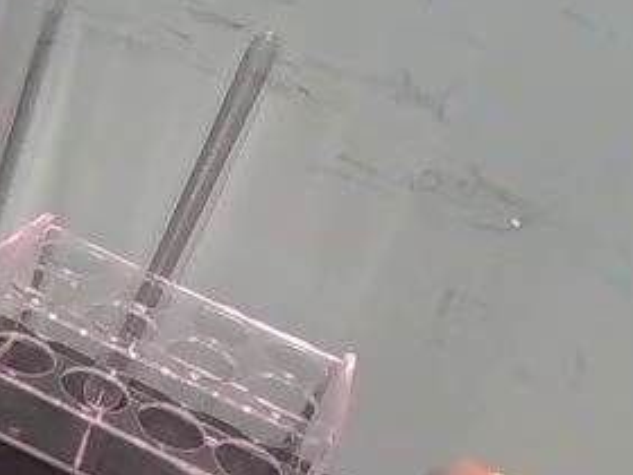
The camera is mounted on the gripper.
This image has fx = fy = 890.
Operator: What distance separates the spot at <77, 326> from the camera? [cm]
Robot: Looks like 40.3 cm.
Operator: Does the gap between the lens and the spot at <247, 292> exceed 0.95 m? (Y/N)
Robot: N.
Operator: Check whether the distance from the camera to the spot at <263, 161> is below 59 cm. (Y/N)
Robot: Y.
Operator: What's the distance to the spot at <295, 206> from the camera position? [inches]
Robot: It's 15.9 in away.
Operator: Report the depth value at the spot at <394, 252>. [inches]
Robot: It's roughly 15.9 in from the lens.
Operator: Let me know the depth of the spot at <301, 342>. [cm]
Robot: Estimated at 40.7 cm.
